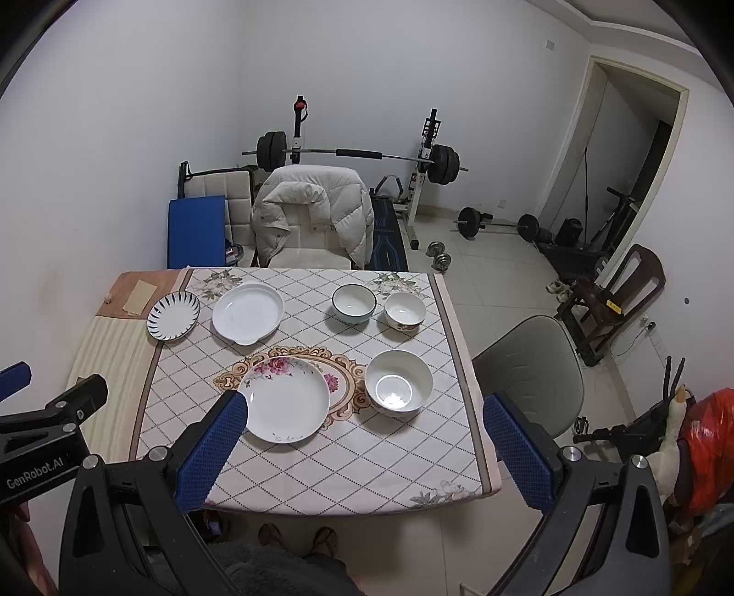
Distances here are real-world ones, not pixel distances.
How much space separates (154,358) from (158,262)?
0.672 m

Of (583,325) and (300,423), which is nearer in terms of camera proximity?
(300,423)

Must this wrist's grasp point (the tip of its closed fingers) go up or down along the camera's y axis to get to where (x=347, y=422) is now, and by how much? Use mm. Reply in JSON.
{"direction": "down", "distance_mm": 190}

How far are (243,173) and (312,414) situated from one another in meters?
1.126

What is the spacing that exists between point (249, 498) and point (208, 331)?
1.401 ft

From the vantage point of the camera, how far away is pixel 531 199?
2338 millimetres

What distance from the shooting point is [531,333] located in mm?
723

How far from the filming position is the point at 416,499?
45.8 centimetres

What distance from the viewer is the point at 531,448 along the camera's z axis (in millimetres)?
76

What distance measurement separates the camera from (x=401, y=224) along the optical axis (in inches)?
89.74

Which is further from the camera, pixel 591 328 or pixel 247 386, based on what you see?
pixel 591 328

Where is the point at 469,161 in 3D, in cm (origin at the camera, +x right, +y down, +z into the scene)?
(90.7, -131.3, 209.9)

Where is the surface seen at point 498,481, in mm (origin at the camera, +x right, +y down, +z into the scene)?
(288, 364, 482)

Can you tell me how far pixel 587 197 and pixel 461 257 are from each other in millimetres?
1756

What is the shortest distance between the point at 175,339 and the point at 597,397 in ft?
7.554

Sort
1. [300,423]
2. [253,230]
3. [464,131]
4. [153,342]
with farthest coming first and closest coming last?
[464,131]
[253,230]
[153,342]
[300,423]

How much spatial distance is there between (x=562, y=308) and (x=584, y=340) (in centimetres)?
32.9

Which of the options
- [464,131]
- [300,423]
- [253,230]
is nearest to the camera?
[300,423]

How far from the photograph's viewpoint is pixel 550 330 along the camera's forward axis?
66.3 centimetres

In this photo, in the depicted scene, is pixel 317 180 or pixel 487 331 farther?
pixel 487 331

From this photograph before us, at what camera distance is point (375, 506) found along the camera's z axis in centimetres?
44.3

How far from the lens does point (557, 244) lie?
2.469 metres

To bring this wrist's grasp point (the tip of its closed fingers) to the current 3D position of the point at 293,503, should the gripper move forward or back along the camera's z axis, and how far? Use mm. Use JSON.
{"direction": "forward", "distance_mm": 301}

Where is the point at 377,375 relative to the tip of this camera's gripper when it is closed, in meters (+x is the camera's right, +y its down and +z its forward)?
(0.027, 0.105, 0.496)

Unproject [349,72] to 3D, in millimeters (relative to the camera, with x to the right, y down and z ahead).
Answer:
(-110, -1756, 1522)

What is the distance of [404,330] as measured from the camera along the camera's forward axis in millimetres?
720

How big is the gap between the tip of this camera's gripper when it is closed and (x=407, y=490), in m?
0.467
